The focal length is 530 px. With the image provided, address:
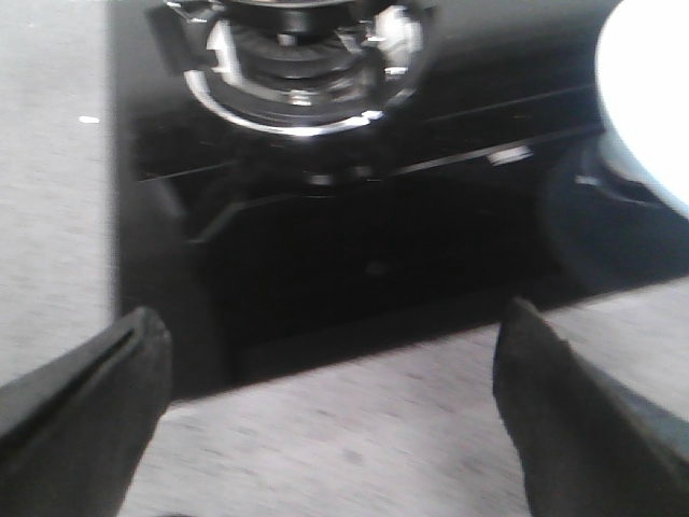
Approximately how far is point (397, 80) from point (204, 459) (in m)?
0.26

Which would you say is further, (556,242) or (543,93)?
(543,93)

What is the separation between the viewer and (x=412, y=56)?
37.9 centimetres

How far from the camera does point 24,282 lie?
304 mm

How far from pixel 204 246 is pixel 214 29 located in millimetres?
170

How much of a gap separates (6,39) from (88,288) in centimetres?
26.4

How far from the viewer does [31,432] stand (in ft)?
0.21

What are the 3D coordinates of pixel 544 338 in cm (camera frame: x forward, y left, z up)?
(9.2, -3.4, -1.8)

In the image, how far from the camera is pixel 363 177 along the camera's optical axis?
33.0cm

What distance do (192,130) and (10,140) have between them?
5.03 inches

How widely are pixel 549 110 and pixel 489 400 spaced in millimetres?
202

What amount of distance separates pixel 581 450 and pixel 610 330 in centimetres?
21.7

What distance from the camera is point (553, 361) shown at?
3.45 inches

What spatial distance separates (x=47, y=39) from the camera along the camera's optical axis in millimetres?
428

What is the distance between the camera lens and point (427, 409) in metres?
0.25

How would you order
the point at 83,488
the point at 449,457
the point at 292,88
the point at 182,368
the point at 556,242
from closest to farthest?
the point at 83,488
the point at 449,457
the point at 182,368
the point at 556,242
the point at 292,88

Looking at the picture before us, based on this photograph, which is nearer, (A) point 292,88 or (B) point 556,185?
(B) point 556,185

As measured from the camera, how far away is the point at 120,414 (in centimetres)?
8.2

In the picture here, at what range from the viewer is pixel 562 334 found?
0.27 metres

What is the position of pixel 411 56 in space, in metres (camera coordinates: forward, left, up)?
(0.379, -0.048, 0.127)

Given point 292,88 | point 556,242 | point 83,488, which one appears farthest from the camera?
point 292,88

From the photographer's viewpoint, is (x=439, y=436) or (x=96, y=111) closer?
(x=439, y=436)

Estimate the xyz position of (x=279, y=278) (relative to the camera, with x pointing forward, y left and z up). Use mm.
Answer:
(293, 37, -24)
